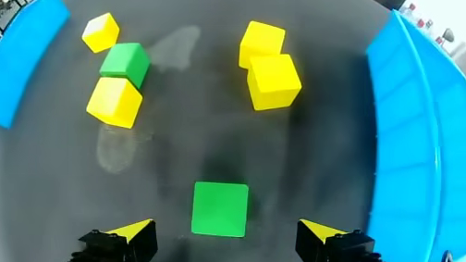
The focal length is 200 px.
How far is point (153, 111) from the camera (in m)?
0.144
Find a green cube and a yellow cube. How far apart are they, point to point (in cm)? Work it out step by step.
Green cube: at (220, 205), depth ~ 10.1 cm
Yellow cube: at (263, 40), depth ~ 12.5 cm
Gap in the image plane ~ 11.4 cm
Depth gap = 12.5 - 10.1 = 2.4 cm
Total distance = sqrt(gap in the image plane**2 + depth gap**2) = sqrt(11.4**2 + 2.4**2) = 11.6 cm
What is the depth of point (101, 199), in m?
0.130
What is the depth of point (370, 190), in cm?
13.3
